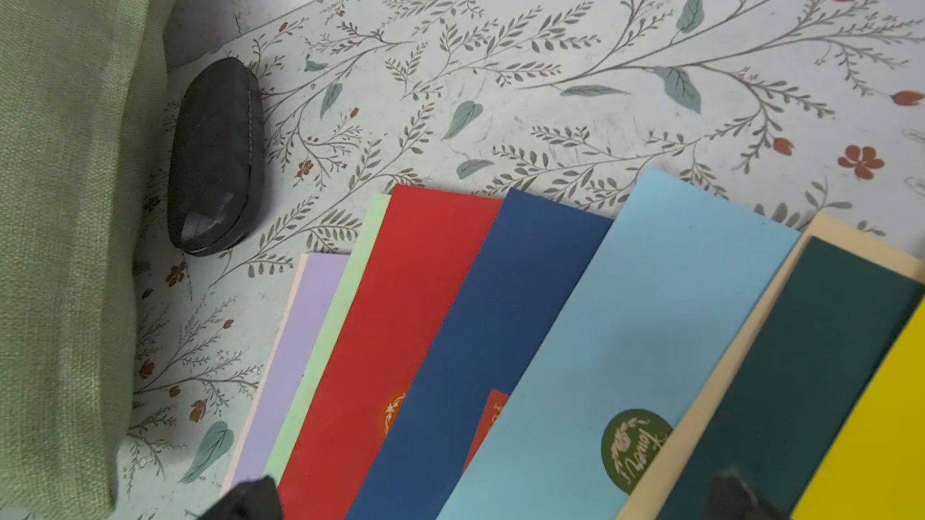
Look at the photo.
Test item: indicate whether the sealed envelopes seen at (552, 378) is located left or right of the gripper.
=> Right
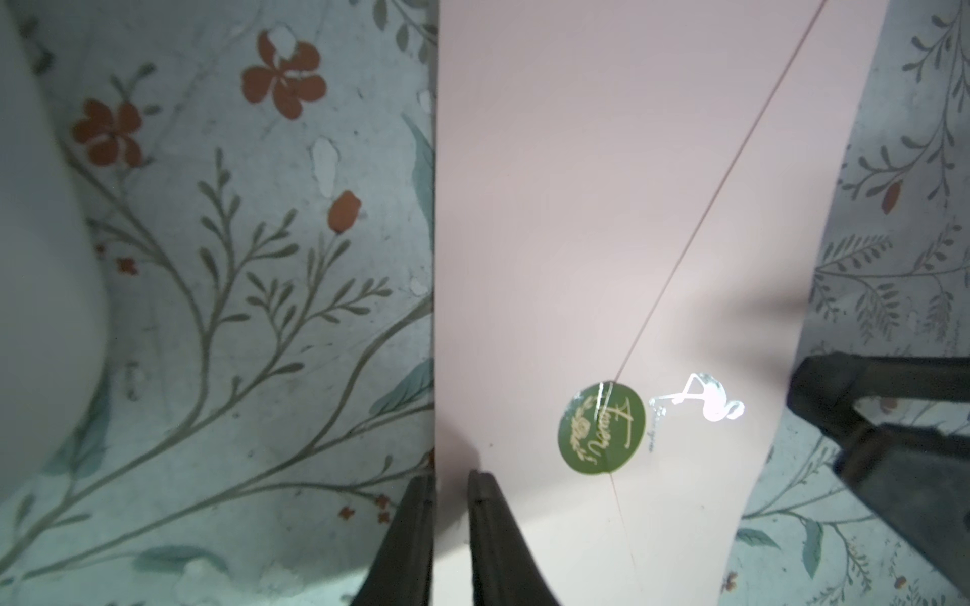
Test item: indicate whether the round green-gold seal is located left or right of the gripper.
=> Right
